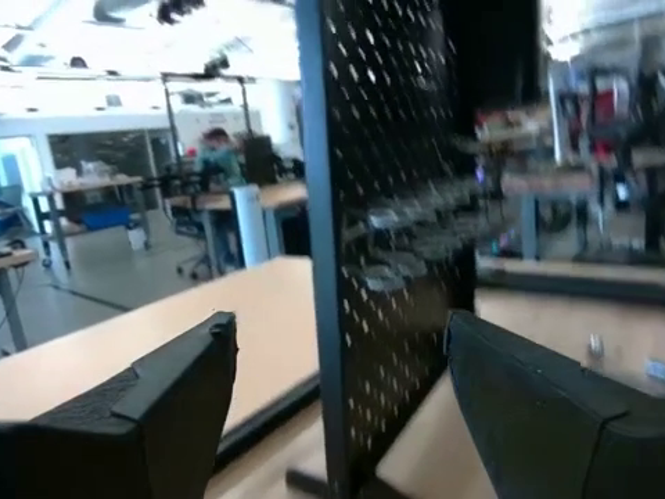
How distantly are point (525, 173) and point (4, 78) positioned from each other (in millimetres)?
4869

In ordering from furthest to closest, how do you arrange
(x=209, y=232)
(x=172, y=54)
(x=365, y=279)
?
1. (x=172, y=54)
2. (x=209, y=232)
3. (x=365, y=279)

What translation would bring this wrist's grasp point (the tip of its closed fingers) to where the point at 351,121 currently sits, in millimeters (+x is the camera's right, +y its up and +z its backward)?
(7, 97, -162)

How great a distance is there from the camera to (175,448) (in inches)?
2.63

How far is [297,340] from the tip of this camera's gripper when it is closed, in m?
0.585

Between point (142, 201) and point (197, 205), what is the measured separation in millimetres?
1941

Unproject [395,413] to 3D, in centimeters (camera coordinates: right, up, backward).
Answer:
(5.2, -13.7, -37.6)

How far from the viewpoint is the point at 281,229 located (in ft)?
9.530

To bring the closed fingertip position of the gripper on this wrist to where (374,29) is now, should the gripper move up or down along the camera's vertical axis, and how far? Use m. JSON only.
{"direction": "up", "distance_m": 0.163}

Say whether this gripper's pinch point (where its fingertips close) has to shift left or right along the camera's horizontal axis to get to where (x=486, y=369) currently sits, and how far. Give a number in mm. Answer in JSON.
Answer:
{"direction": "right", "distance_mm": 26}

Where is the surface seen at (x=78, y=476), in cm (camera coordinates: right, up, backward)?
(-2.5, -2.3, -4.3)

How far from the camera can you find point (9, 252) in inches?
89.62

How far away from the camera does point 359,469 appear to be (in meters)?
0.322

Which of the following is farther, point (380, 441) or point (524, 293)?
point (524, 293)

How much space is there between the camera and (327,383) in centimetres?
29.1

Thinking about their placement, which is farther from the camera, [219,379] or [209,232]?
[209,232]

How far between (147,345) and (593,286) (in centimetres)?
73.0

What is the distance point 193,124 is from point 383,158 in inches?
192.75

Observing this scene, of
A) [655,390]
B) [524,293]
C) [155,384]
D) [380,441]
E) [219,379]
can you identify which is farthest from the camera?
[524,293]

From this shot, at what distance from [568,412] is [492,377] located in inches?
0.79

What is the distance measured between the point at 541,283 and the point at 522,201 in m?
1.284

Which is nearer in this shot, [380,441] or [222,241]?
[380,441]

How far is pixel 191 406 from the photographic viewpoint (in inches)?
2.87

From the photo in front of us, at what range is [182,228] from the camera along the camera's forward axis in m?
3.458

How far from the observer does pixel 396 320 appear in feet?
1.196

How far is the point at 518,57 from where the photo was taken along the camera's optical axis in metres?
0.395

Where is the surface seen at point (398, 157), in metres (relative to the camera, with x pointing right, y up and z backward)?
(0.049, 0.069, -0.342)
